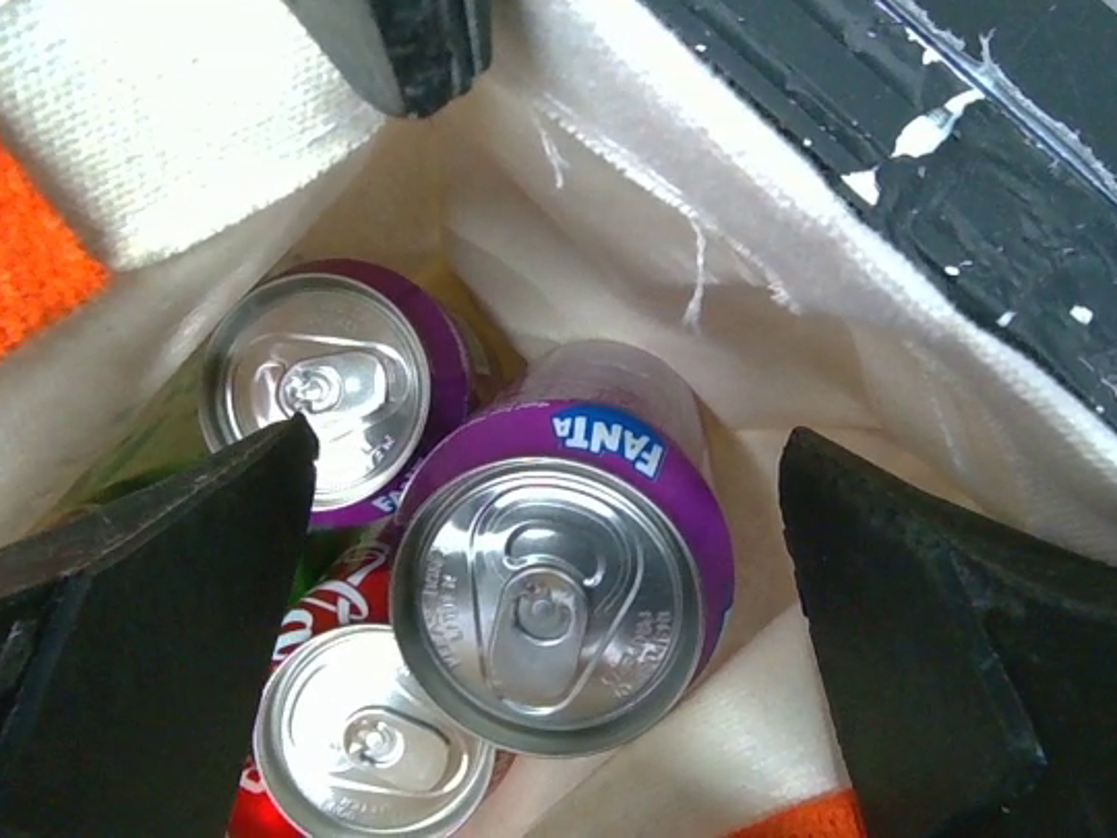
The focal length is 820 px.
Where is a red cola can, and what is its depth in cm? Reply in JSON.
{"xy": [350, 594], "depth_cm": 18.6}
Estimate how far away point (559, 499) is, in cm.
13.4
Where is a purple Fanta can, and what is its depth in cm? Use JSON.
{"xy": [561, 584], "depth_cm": 13.6}
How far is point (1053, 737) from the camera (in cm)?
6.8
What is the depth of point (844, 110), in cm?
30.5
